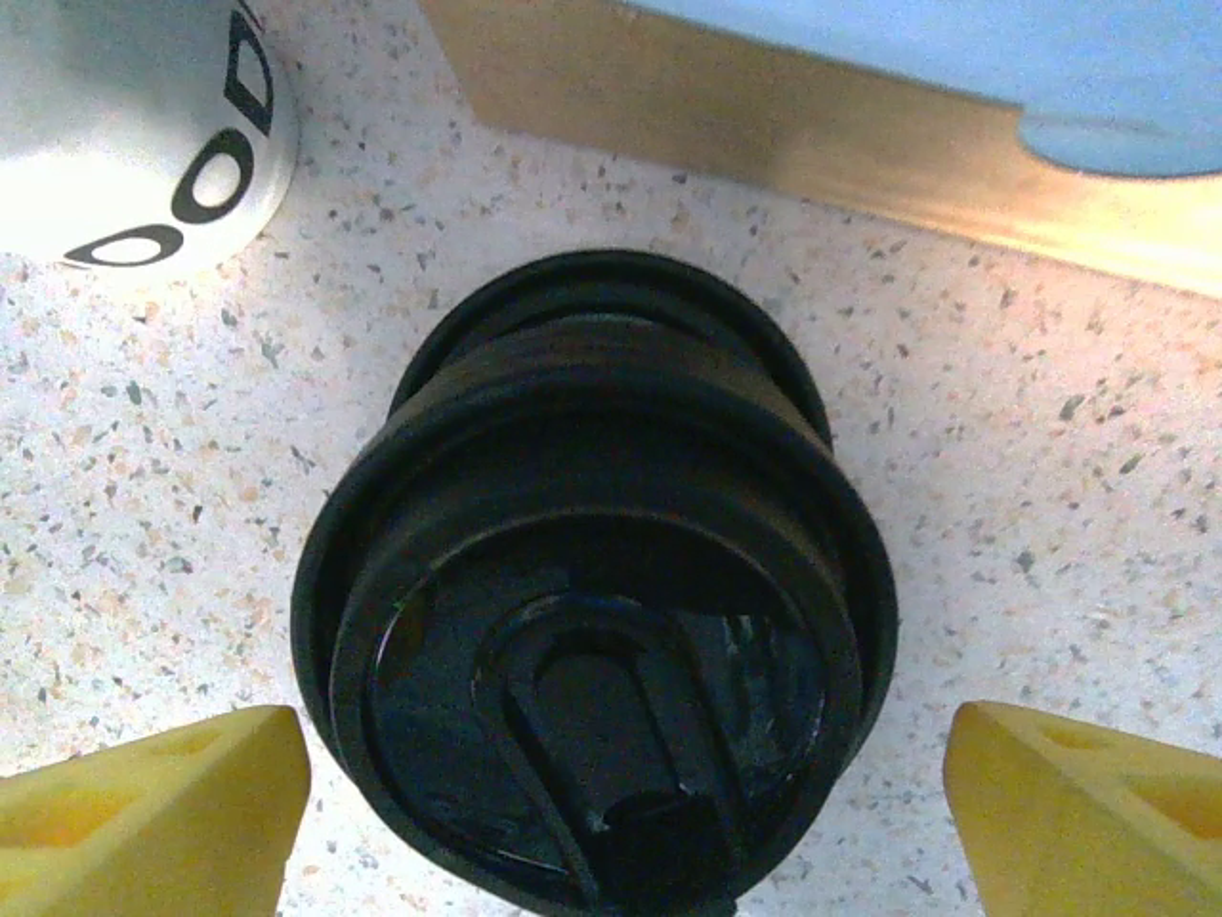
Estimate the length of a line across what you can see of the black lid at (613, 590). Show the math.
True span: about 10.5 cm
Endpoints: (448, 865), (772, 327)
Span in pixels = sqrt((772 - 448)^2 + (865 - 327)^2) = 628 px
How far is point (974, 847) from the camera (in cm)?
8.8
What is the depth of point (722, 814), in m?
0.093
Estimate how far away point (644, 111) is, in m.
0.128
